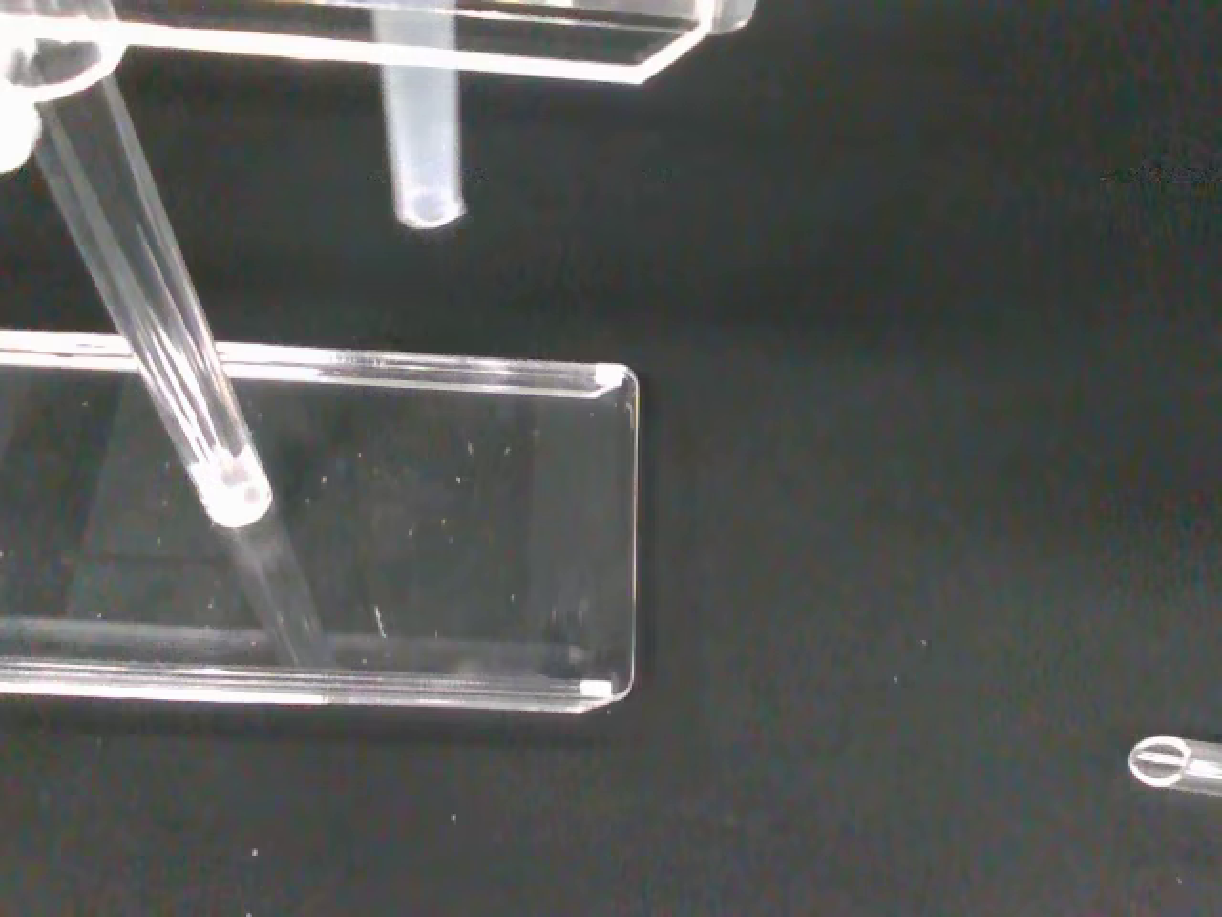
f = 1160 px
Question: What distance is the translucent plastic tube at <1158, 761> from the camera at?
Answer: 27.5 centimetres

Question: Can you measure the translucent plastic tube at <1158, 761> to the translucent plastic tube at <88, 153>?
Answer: 25.7 centimetres

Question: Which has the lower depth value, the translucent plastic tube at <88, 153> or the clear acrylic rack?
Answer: The translucent plastic tube

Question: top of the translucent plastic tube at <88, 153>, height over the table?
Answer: 13.3 centimetres

